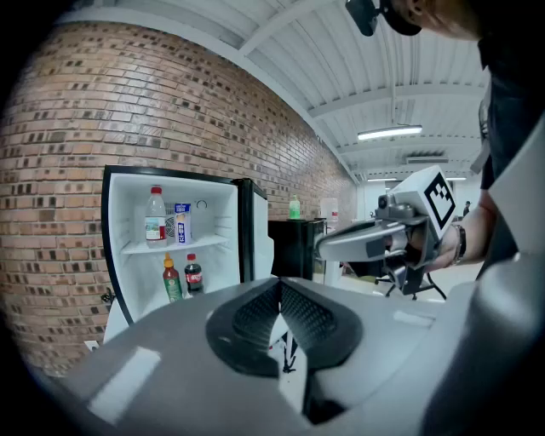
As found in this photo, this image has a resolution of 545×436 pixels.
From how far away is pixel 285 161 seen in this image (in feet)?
4.26

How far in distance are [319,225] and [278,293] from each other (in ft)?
2.82

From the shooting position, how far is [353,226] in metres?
0.20

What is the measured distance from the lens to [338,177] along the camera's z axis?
288.6 centimetres

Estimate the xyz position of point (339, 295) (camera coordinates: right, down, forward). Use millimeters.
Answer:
(42, 52, 71)

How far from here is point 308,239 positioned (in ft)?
2.63

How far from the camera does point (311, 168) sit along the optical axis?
1.75 metres

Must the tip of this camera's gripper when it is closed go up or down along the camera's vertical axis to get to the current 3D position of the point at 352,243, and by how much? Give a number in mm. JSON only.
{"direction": "up", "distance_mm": 22}

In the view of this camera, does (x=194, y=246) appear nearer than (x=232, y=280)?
Yes

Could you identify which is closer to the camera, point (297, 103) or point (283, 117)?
point (283, 117)

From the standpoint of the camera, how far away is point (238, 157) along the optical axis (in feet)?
2.86

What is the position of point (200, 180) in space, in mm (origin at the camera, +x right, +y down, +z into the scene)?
(-224, -108, 349)

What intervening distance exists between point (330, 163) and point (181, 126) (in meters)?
2.59

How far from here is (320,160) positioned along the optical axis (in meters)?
2.02

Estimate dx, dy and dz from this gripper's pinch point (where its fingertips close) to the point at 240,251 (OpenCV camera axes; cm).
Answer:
(-13.3, 7.6, 34.0)

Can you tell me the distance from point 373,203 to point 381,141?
303.5cm

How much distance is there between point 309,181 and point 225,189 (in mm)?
1485

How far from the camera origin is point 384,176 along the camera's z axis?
427.8 centimetres

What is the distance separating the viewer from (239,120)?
852 millimetres

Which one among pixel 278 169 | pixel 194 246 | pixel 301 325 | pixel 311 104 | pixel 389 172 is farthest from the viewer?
pixel 389 172

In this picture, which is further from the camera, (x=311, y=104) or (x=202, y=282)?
(x=311, y=104)

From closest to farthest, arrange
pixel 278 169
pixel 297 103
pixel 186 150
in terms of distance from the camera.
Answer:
pixel 186 150 → pixel 278 169 → pixel 297 103

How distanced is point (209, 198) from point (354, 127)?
10.207ft

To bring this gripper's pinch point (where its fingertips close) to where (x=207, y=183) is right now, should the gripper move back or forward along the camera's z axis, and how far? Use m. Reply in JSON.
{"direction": "forward", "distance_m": 0.256}

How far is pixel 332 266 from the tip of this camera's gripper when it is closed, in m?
1.76

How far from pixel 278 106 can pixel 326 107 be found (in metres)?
1.06

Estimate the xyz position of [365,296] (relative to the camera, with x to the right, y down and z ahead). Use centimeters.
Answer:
(5.7, 5.1, 6.3)
